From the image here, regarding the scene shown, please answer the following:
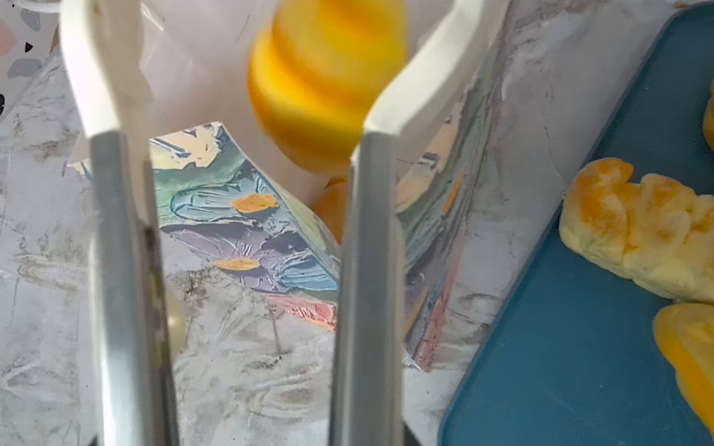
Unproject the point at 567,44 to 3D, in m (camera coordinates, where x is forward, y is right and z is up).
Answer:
(0.433, 0.165, 0.139)

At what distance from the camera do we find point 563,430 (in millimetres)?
352

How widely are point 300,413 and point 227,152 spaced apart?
0.266 meters

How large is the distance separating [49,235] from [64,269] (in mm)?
42

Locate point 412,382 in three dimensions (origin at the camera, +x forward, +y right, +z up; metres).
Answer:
(0.375, 0.033, -0.100)

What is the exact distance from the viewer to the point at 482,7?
0.328ft

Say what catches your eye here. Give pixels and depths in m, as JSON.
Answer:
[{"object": "pale twisted pastry", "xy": [673, 235], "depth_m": 0.331}]

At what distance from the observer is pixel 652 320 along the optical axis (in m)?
0.362

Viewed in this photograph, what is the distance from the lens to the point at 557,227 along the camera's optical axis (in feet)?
1.269

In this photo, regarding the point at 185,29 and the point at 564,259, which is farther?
the point at 564,259

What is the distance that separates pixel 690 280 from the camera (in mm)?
331

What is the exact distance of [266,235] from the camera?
0.214 metres

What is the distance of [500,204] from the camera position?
15.83 inches

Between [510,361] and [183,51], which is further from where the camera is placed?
[510,361]

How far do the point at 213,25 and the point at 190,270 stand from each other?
0.832 ft

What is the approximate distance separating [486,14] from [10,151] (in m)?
0.569

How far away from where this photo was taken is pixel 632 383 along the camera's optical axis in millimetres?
354

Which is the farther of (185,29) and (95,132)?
(185,29)
